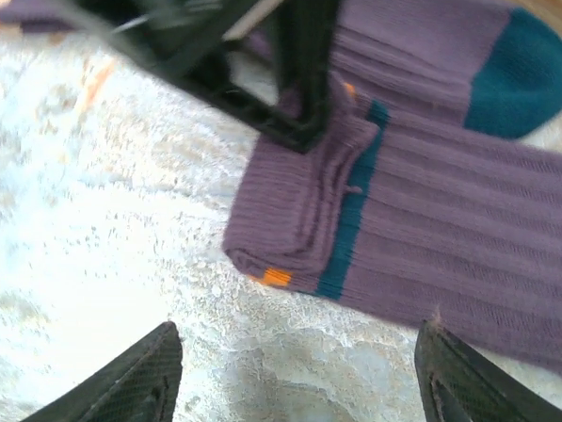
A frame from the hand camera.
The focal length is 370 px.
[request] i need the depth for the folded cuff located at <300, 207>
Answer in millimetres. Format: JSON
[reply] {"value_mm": 134}
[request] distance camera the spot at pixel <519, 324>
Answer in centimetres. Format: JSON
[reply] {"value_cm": 12.5}
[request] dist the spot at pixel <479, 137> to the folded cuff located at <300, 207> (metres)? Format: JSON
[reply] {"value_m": 0.084}
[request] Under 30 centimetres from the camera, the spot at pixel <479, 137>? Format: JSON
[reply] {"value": true}
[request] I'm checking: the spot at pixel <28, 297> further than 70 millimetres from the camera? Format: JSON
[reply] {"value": true}
